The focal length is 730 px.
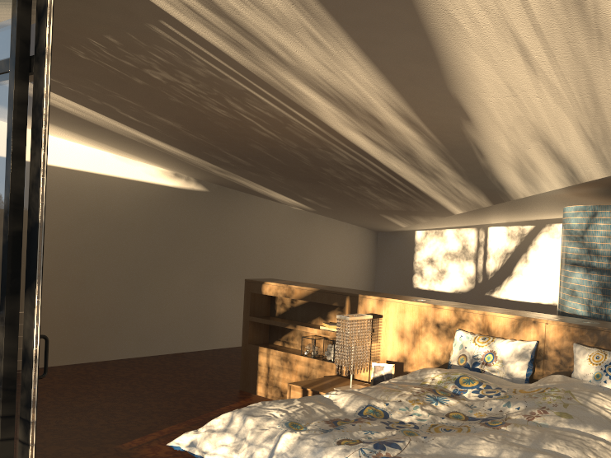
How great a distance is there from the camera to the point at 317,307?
6.07 meters

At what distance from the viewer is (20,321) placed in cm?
288

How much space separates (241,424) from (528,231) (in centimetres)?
610

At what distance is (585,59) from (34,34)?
86.2 inches

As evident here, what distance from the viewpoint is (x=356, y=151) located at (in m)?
5.46

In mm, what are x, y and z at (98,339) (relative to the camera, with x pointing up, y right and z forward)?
(-1105, -2046, 7430)

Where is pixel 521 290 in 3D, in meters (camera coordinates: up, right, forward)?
(-0.74, 2.60, 8.58)

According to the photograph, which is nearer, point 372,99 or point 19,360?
point 19,360

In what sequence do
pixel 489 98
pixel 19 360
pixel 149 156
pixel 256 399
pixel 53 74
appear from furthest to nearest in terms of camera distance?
pixel 149 156, pixel 256 399, pixel 53 74, pixel 489 98, pixel 19 360

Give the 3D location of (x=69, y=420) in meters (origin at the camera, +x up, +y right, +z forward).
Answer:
(-1.35, -1.66, 5.28)

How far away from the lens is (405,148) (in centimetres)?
509

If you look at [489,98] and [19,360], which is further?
[489,98]

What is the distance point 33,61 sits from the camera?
2850 millimetres

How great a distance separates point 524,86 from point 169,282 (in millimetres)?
5330

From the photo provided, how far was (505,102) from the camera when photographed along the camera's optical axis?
3.72 m

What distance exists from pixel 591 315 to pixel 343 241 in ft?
16.4

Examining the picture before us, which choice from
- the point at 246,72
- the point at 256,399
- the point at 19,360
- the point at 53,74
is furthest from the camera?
the point at 256,399

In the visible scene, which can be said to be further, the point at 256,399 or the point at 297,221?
the point at 297,221

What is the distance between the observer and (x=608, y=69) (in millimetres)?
3040

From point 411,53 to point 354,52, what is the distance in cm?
28

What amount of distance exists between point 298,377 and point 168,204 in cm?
287

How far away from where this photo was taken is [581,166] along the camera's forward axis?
4.72m

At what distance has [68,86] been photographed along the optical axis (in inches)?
198
